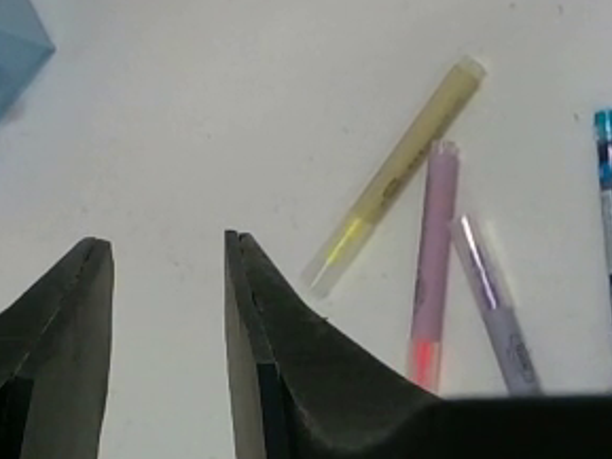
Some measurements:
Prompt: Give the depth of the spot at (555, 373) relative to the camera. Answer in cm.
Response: About 32.1 centimeters.

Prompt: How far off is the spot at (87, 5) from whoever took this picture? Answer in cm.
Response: About 49.5 centimeters.

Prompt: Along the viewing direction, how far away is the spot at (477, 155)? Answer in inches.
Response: About 13.7 inches.

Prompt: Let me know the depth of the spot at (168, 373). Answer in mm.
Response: About 421 millimeters.

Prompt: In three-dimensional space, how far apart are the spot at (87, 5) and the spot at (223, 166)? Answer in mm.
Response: About 160 millimeters.

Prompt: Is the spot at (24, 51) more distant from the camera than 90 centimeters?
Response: No.

